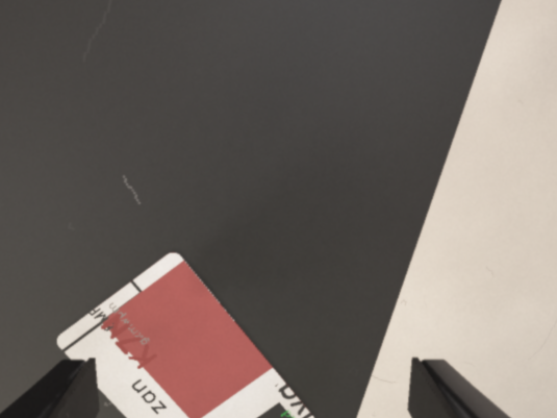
gripper-frame in-plane TCP move to pixel (x=295, y=79): Right by 1.3 centimetres, up by 7.5 centimetres.
sideways offset of the card @ (x=187, y=374) from fingertips: Left by 2.4 centimetres.
the card @ (x=187, y=374) forward distance from tips along the approach axis: 5.2 centimetres.
pixel (x=295, y=79) ahead of fingertips along the gripper's axis: 5.6 centimetres.
